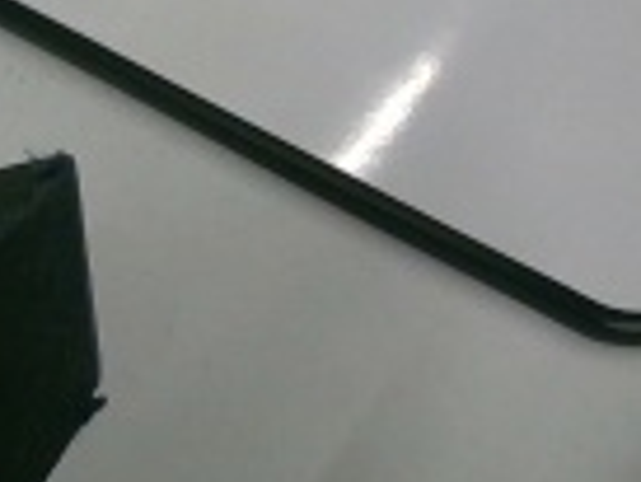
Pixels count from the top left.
**Please report the distance between the lens and point (512, 414). (in centimeters) Leave out the unit.**
14.3

**Please determine whether point (418, 418) is closer to the camera than point (269, 25). Write 1 for yes and 0 for no.**
1

**From this vantage point, how far off is point (367, 95)? (in centimeters) Leave out the unit.**
17.1

**Is point (521, 409) or point (292, 63) the nearer one?**
point (521, 409)

